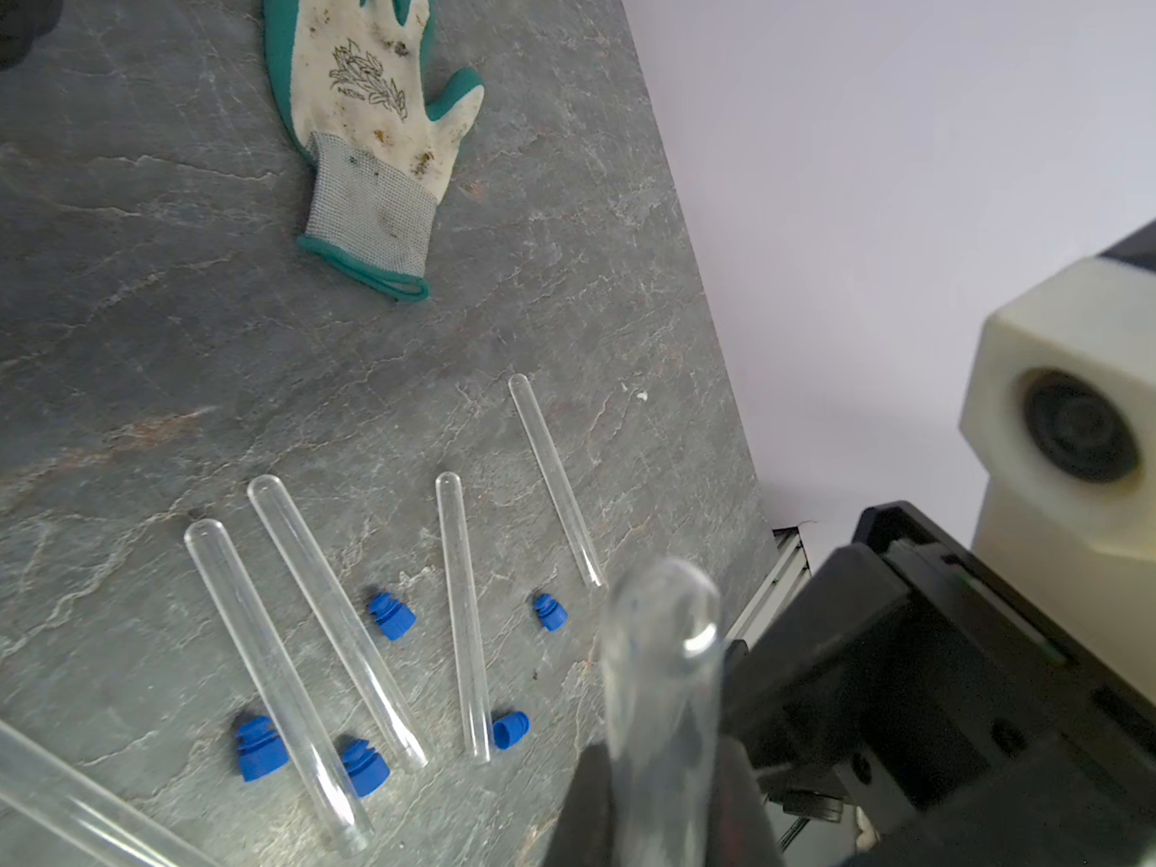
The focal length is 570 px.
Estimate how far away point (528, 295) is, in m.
0.41
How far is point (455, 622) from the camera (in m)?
0.31
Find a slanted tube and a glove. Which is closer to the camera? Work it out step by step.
Slanted tube: pixel (523, 395), depth: about 38.4 cm
Glove: pixel (344, 31), depth: about 30.6 cm
Compare the depths: 30.6 < 38.4
Closer to the camera: glove
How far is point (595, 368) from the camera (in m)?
0.46
